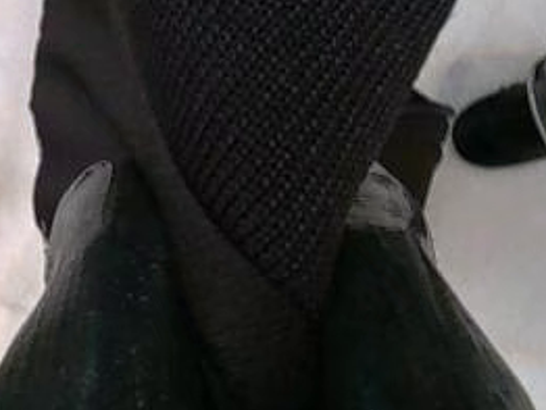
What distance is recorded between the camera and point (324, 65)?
59mm

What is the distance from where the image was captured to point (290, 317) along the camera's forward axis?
0.205 ft

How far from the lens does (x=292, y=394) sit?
0.208ft

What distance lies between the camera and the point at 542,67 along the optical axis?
0.464 metres

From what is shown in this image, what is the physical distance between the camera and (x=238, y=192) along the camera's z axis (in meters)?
0.061

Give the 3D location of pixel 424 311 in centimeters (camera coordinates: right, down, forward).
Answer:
(1.1, 0.8, 6.3)

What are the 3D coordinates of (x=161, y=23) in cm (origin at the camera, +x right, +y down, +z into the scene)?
(-0.8, -1.4, 6.1)

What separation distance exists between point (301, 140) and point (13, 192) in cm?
88.6

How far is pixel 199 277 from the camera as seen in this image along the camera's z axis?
0.063 meters

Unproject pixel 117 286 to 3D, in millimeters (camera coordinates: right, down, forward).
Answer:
(-11, 6, 61)

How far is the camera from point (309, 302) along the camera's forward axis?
6.3cm

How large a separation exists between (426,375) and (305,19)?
26 millimetres

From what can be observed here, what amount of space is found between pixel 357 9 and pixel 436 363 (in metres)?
0.025

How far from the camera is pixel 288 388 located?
6.3 centimetres

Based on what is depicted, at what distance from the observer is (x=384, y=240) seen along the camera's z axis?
6.9 cm

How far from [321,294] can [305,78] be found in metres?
0.016
